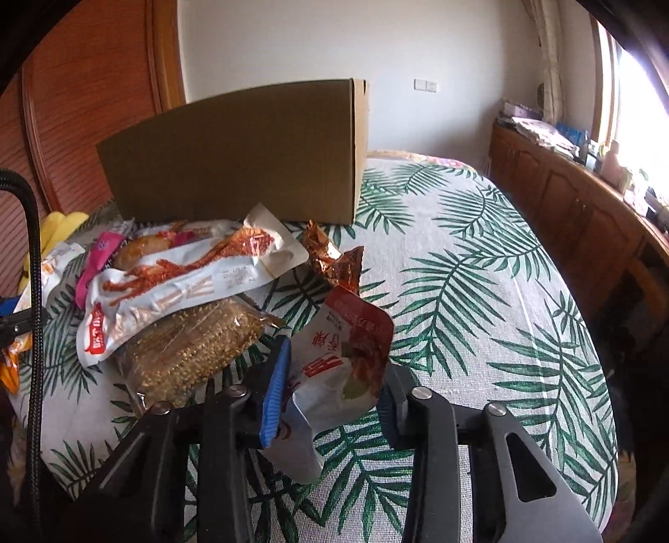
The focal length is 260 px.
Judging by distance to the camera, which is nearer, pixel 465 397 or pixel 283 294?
pixel 465 397

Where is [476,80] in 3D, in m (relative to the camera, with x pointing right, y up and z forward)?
(1.108, 1.467, 1.260)

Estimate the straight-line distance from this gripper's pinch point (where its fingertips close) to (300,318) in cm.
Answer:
2.9

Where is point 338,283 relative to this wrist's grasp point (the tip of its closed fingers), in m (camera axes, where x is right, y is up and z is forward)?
(0.005, 0.033, 0.023)

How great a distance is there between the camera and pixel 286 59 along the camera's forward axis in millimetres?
1379

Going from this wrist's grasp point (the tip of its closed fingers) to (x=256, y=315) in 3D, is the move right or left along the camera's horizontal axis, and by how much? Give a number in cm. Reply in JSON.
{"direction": "left", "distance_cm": 3.9}

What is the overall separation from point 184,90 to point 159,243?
2.331m

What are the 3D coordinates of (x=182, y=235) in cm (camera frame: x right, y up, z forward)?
(-11.4, 3.2, 17.7)

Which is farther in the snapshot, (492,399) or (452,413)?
(492,399)

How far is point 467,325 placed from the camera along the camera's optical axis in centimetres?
13.7

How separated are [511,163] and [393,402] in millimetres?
1926

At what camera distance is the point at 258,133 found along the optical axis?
0.556 ft

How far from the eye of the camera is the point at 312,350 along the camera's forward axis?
10.3 cm

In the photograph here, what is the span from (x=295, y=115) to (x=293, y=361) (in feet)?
0.524

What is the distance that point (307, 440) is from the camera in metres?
0.081

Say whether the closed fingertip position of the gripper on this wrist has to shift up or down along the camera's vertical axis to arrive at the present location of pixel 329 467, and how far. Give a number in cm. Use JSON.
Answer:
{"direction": "down", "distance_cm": 4.5}

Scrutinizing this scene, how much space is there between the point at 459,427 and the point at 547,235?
5.022 feet

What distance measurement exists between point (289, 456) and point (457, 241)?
19.9 centimetres

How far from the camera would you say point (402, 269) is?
0.582 ft

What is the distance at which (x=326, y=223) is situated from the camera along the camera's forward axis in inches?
8.72

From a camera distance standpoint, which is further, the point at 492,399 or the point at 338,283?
the point at 338,283

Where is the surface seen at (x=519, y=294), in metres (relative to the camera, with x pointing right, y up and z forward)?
(0.141, -0.013, 0.151)

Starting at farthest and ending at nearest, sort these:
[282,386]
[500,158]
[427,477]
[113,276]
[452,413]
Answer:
1. [500,158]
2. [113,276]
3. [282,386]
4. [452,413]
5. [427,477]

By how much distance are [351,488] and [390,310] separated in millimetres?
102

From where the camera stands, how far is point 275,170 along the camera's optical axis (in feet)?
0.628

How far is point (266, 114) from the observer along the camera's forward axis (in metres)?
0.157

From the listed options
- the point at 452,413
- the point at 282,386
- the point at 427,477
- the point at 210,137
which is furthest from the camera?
the point at 210,137
